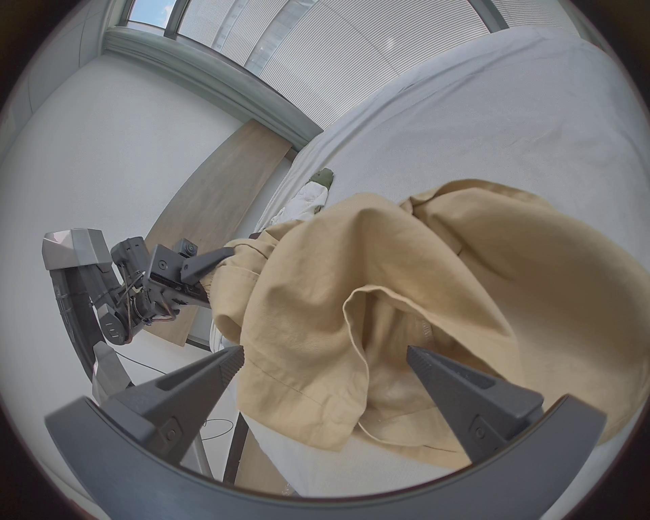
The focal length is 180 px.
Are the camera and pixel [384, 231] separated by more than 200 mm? No
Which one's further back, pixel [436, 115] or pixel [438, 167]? pixel [436, 115]
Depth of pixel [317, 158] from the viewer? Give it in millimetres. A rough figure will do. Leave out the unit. 692
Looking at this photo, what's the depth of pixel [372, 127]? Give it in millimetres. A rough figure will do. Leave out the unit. 427
